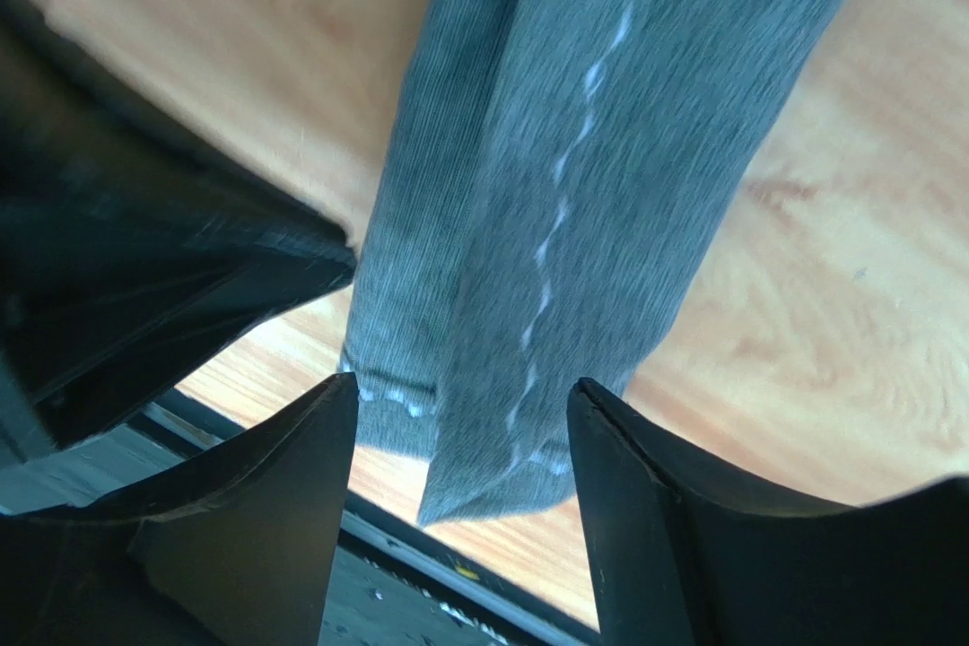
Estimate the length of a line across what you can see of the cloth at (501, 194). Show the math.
True size ≈ 9.5 cm
Edge pixels: (393, 138), (686, 291)
Size in the image = sqrt((686 - 393)^2 + (291 - 138)^2) = 331 px
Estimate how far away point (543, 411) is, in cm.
17.9
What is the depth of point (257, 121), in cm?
18.5
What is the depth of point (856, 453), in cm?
20.1
